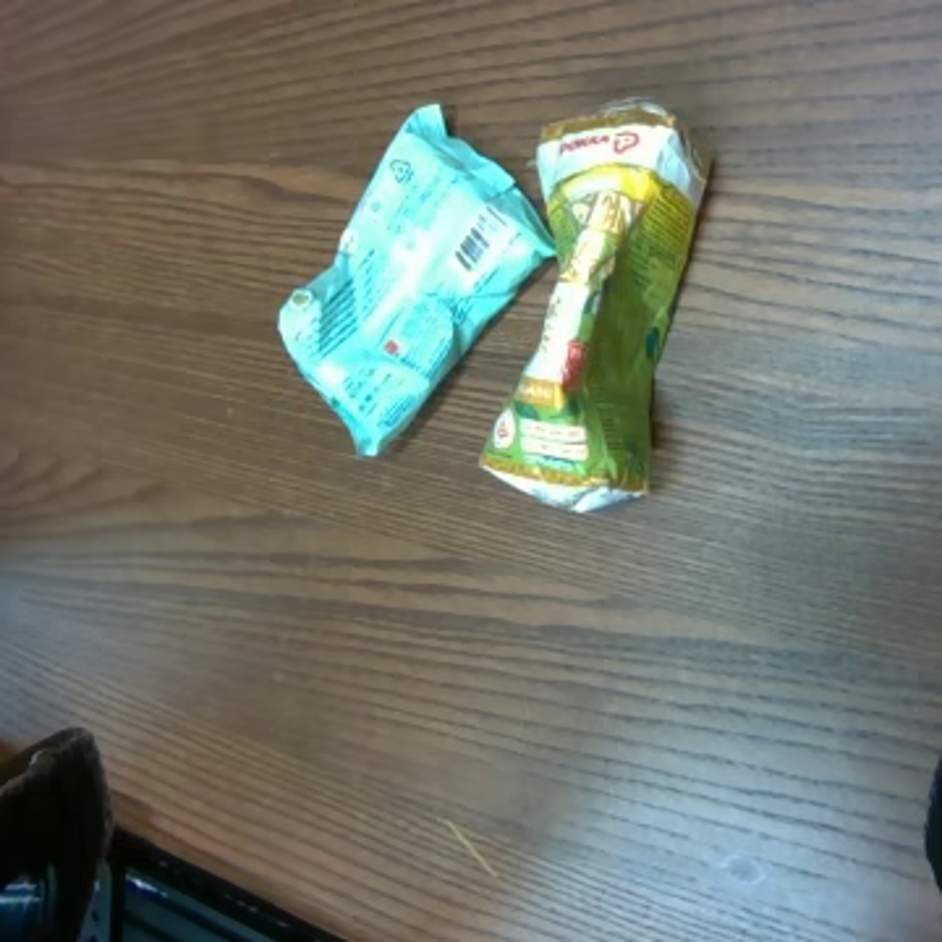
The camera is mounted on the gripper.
Prompt: where's the teal packet from the tool tip, lateral vertical and depth
A rough figure will do. Spell it out.
Response: left by one inch, up by zero inches and forward by eleven inches

